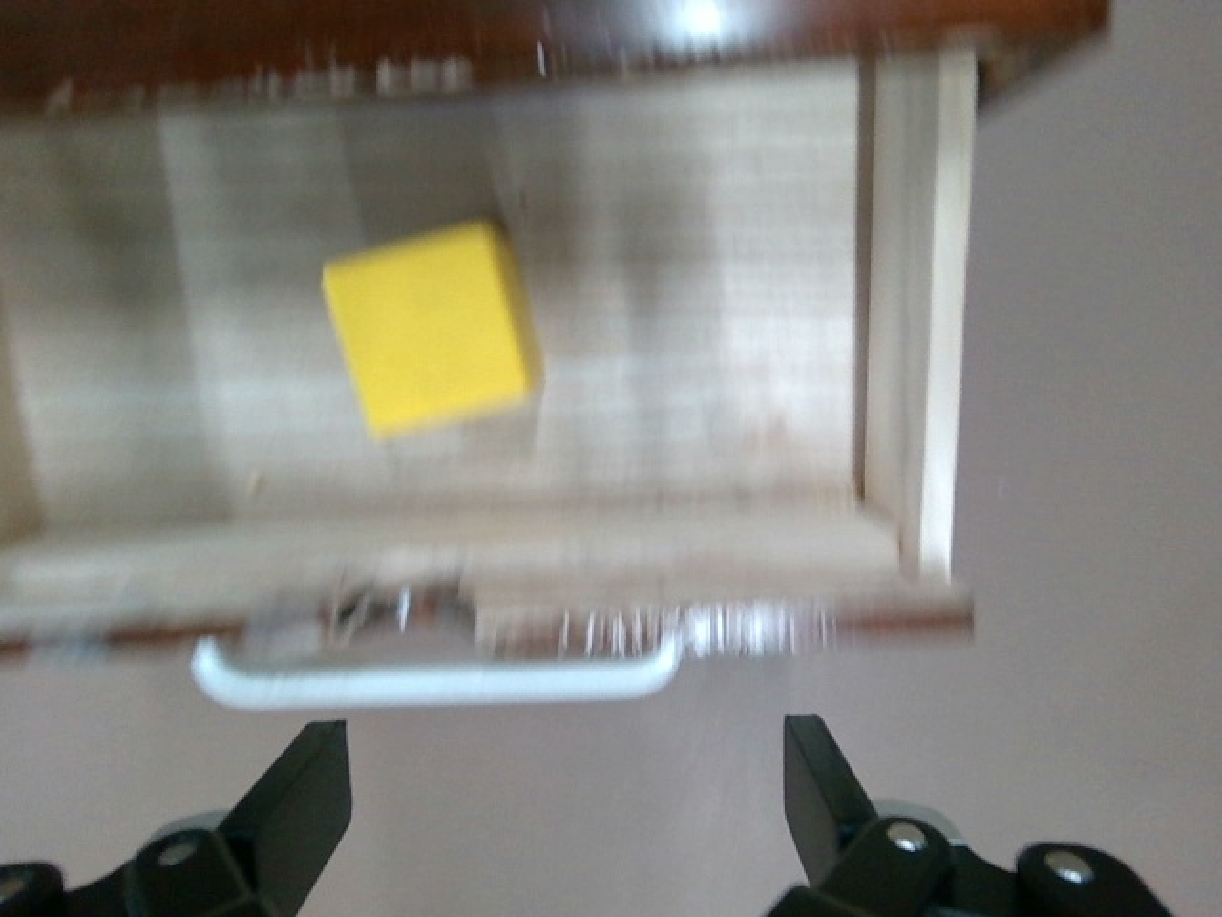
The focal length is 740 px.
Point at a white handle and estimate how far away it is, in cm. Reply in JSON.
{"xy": [436, 673], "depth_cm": 25.3}
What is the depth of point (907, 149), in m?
0.217
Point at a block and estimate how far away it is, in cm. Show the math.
Position in the image: (430, 325)
Endpoints: (409, 240), (461, 421)
Size in pixels = √((461 − 409)² + (421 − 240)²) = 188 px
Real size ≈ 5.2 cm
Depth = focal length × real size ÷ size in pixels = 740 × 5.2 ÷ 188 = 20.5 cm
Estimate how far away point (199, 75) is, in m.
0.163
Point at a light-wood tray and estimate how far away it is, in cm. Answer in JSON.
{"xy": [745, 365], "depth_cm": 26.0}
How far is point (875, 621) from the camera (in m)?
0.211
